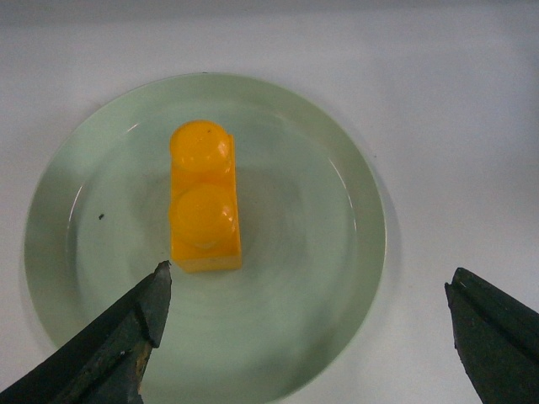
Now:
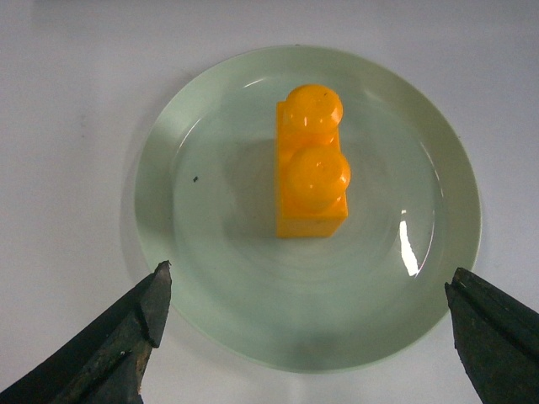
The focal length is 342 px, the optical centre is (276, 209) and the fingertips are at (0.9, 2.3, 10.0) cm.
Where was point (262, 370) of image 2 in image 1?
out of view
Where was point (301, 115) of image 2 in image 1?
[185, 154]
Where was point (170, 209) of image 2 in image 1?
[72, 251]
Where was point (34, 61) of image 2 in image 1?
out of view
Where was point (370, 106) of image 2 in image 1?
[284, 130]
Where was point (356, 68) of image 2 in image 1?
[268, 94]
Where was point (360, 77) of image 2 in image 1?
[272, 102]
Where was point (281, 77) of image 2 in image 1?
[193, 104]
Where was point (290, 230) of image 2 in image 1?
[191, 267]
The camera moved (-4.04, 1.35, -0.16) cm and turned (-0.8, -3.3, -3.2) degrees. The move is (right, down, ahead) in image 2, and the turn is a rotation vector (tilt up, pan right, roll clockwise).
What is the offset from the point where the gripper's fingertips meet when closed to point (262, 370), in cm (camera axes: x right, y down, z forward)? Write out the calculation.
Match in image 1: out of view, so can't triangulate
Depth by eye ~ 17.1 cm
Right of the camera = (x - centre x) * depth / focal length = (262 - 276) * 17.1 / 342 = -0.7 cm
Down from the camera = (y - centre y) * depth / focal length = (370 - 209) * 17.1 / 342 = 8.1 cm
Offset = (right, down, depth) - fingertips = (-0.7, 8.1, 17.1) - (0.9, 2.3, 10.0) = (-1.6, 5.8, 7.1) cm
If I closed now, would that point be between the fingertips? no
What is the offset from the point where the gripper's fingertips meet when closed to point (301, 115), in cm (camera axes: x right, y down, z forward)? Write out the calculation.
Match in image 1: (185, 154)
Lens distortion: small
With the camera's turn undone = (185, 154) rotated by (0.8, 3.3, 3.2) degrees = (209, 145)
Disparity in x = 209 - 301 = -92 px
Pixels from centre = 209 - 276 = -67 px
Depth = (focal length * move right - pixels from centre * move ahead) / disparity = (342 * (-4.04) - (-67) * (-0.16)) / (-92) = (-1381.68 - 10.72) / (-92) = -1392.4 / (-92) = 15.1 cm
Right of the camera = (x - centre x) * depth / focal length = (301 - 276) * 15.1 / 342 = 1.1 cm
Down from the camera = (y - centre y) * depth / focal length = (115 - 209) * 15.1 / 342 = -4.2 cm
Offset = (right, down, depth) - fingertips = (1.1, -4.2, 15.1) - (0.9, 2.3, 10.0) = (0.2, -6.5, 5.1) cm
If I closed now, would that point be between the fingertips? no
